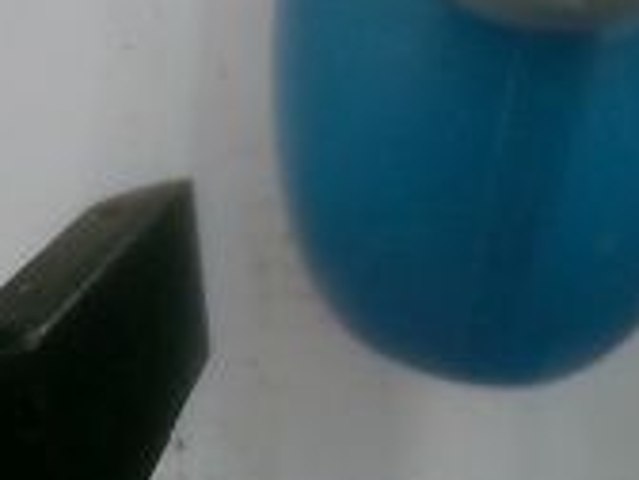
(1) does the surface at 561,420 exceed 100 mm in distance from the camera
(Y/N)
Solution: Y
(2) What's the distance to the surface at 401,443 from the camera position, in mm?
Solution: About 312 mm.
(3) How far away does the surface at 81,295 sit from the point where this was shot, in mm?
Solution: The depth is 78 mm.
